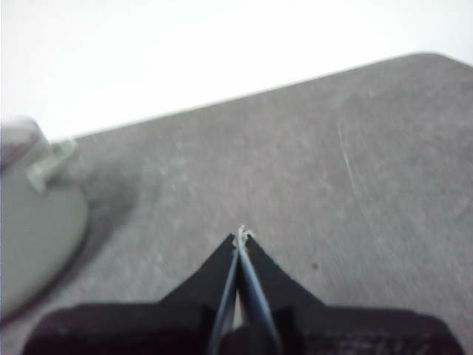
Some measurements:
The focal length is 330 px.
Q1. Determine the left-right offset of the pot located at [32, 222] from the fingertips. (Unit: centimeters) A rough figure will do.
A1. left 21 cm

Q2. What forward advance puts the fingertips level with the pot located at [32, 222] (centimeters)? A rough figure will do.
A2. 18 cm

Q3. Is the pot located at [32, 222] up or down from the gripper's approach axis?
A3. down

